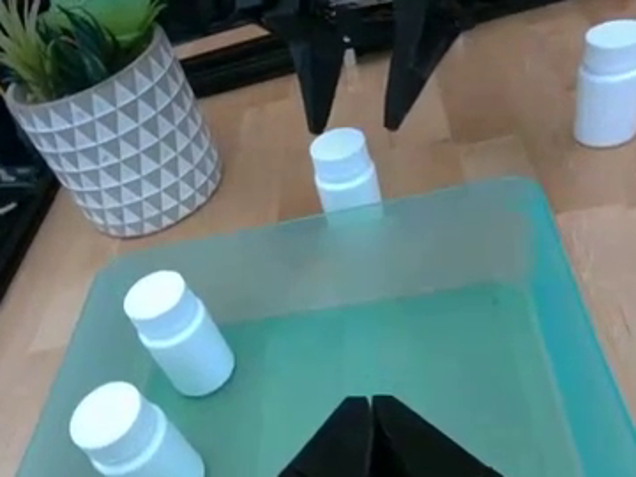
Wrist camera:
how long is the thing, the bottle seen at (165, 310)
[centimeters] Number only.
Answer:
7.7
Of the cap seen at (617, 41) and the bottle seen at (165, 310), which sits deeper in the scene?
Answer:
cap
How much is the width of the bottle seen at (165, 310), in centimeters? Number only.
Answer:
3.7
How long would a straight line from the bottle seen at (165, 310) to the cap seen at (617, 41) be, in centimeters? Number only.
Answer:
31.5
